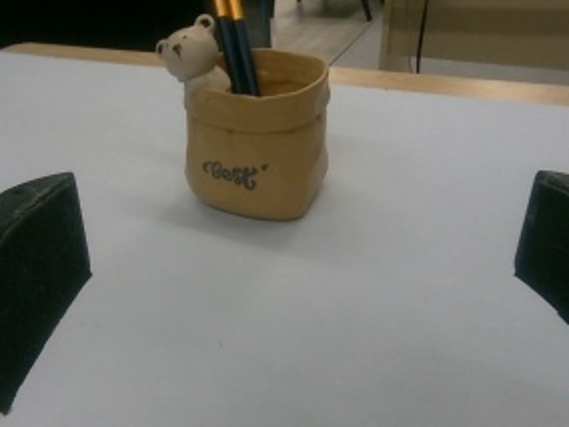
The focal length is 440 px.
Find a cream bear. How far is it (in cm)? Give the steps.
Location: (187, 51)
Edges: (183, 28), (199, 90)
Apparent size = √((199 − 183)² + (90 − 28)²) = 64 px
Actual size ≈ 3.0 cm
Distance from the camera = focal length × actual size ÷ apparent size = 440 × 3.0 ÷ 64 = 20.6 cm
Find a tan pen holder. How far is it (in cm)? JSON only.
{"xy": [257, 161], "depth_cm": 22.5}
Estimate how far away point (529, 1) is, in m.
1.271
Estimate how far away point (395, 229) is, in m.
0.237
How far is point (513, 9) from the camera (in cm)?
129.6
